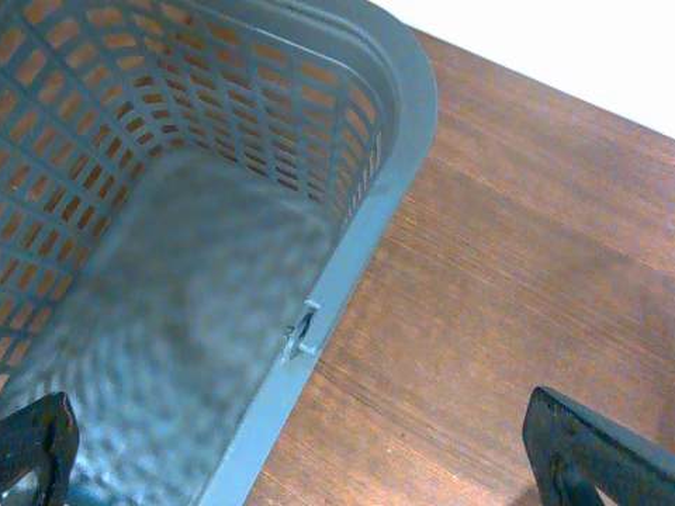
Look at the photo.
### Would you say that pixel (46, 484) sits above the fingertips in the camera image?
no

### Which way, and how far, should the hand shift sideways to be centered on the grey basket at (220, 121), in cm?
7.8 cm left

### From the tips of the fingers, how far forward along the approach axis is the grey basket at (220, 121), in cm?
35.8 cm

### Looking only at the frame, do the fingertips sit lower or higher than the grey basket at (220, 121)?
lower

